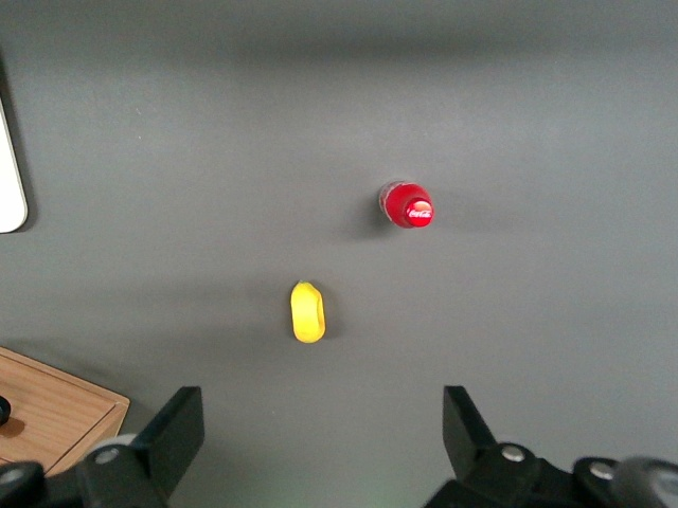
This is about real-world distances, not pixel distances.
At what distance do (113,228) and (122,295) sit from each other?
3.81 inches

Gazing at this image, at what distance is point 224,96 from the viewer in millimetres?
538

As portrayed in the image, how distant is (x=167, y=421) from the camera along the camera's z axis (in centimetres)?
11.8

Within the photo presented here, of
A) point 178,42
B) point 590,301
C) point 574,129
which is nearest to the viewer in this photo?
point 178,42

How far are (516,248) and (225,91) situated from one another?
0.446 m

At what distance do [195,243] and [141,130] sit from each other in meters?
0.160

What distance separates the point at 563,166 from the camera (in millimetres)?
572

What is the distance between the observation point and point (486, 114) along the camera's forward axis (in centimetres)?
55.5

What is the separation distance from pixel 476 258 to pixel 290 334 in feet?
0.947

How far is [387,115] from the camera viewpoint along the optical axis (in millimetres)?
551

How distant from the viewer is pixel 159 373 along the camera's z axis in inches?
24.47

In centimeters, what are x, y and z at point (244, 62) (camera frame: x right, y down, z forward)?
(-12.7, -23.6, 52.9)

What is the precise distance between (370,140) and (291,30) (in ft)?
0.539

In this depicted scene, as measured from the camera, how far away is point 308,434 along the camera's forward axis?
2.128 feet

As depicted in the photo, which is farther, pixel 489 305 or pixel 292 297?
pixel 489 305

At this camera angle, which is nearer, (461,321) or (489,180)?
(489,180)

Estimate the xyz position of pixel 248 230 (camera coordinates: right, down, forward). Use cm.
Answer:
(-13.3, -2.8, 57.6)

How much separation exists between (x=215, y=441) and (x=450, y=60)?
64.8 centimetres

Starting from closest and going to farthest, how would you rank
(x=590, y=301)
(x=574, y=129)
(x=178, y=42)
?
(x=178, y=42) → (x=574, y=129) → (x=590, y=301)

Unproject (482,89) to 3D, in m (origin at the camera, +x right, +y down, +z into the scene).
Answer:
(0.178, -0.210, 0.548)

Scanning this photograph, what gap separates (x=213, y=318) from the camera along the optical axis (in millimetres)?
604

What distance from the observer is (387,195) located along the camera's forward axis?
0.518 m

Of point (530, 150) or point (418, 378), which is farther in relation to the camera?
point (418, 378)
